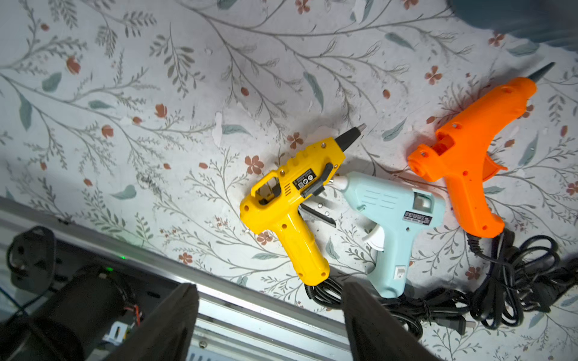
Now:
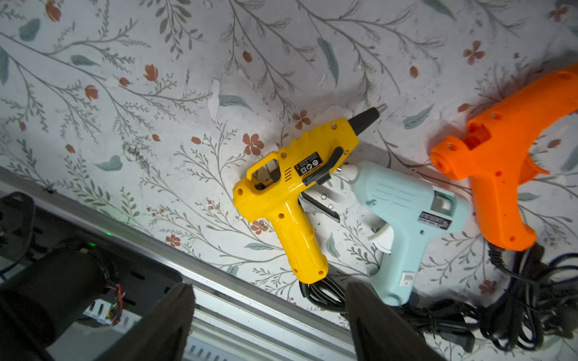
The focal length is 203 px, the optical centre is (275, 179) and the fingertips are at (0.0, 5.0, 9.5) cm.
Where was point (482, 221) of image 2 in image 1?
[459, 215]
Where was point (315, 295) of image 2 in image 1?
[320, 296]
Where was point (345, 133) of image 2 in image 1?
[333, 150]
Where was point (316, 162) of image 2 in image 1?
[311, 177]
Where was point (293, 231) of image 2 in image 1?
[296, 239]
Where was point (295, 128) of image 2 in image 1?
[290, 147]
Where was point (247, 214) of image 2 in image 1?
[253, 227]
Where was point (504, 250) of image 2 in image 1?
[480, 238]
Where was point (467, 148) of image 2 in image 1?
[436, 154]
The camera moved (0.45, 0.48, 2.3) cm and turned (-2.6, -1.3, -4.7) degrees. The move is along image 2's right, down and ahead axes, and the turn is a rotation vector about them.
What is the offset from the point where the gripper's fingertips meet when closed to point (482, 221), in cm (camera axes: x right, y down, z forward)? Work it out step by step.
Same point in image 1: (459, 215)
Lens distortion: small
Corrected for the turn = (459, 215) rotated by (2.6, 1.3, 4.7) degrees = (463, 222)
Disparity in x = 463 - 482 = -19 px
Pixels from centre = 463 - 275 = 188 px
Depth = (focal length * move right - pixels from centre * move ahead) / disparity = (203 * 0.45 - 188 * 2.3) / (-19) = (91.35 - 432.4) / (-19) = -341.05 / (-19) = 17.9 cm
Right of the camera ~ 18.5 cm
Down from the camera ~ 3.6 cm
From the fingertips = (right, down, depth) - fingertips = (18.5, 3.6, 17.9) - (0.0, 5.0, 9.5) = (18.5, -1.4, 8.4) cm
Between the fingers? no
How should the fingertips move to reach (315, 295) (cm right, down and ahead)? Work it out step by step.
Same point in image 1: (320, 296)
Lens distortion: small
Corrected for the turn = (320, 296) rotated by (2.6, 1.3, 4.7) degrees = (314, 288)
Disparity in y = 288 - 295 = -7 px, too small to triangulate
Depth by eye ~ 19.6 cm
Right of the camera ~ 3.9 cm
Down from the camera ~ 10.6 cm
From the fingertips = (right, down, depth) - fingertips = (3.9, 10.6, 19.6) - (0.0, 5.0, 9.5) = (3.9, 5.6, 10.1) cm
Between the fingers? no
